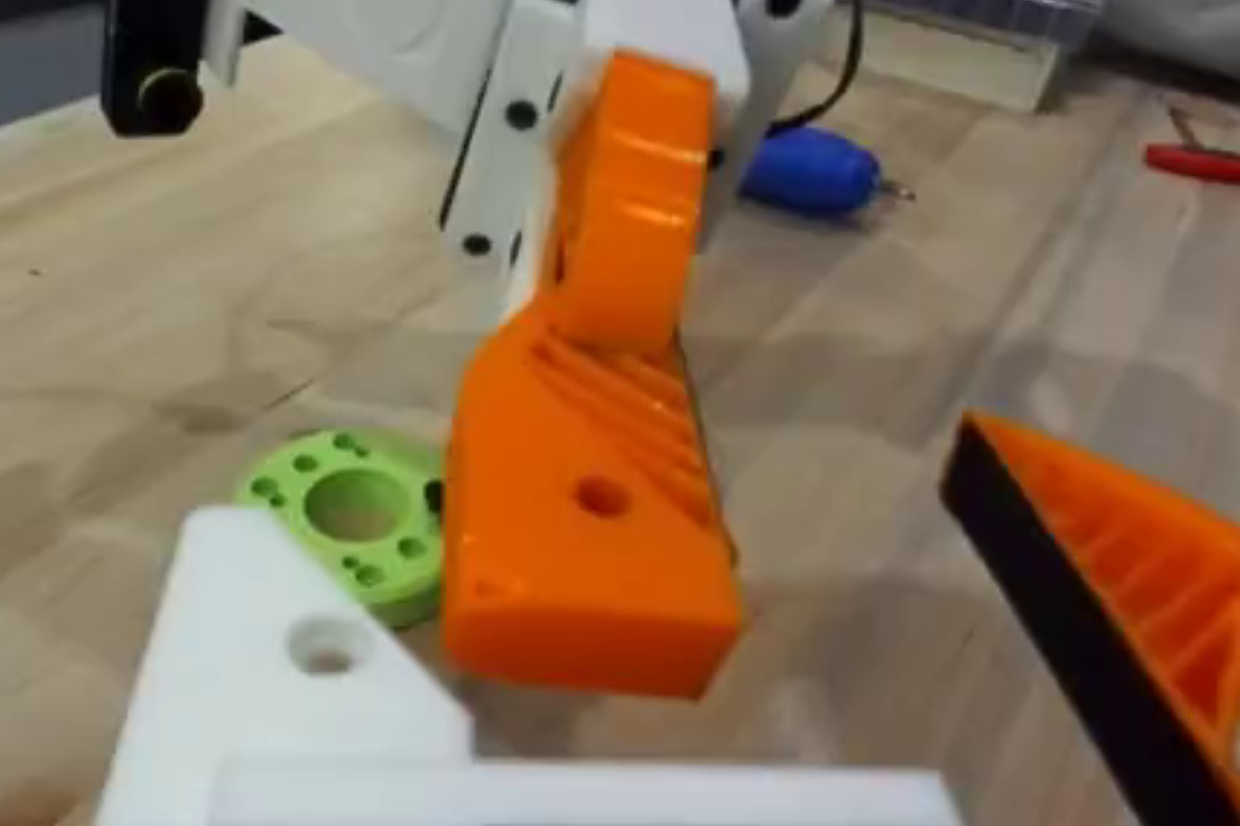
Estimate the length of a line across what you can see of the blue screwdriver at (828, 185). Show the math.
True size ≈ 4.6 cm
Opposite edges: (818, 217), (844, 137)
Size in pixels = √((844 - 818)² + (217 - 137)²) = 84 px
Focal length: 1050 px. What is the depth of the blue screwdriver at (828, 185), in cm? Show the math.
Distance from the camera = focal length × true size / size in pixels = 1050 × 4.6 / 84 = 57.5 cm
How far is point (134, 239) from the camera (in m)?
0.553
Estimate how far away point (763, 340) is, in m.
0.515
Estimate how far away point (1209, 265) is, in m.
0.607
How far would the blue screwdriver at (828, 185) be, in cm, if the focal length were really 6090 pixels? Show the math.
Distance from the camera = focal length × true size / size in pixels = 6090 × 4.6 / 84 = 333.5 cm
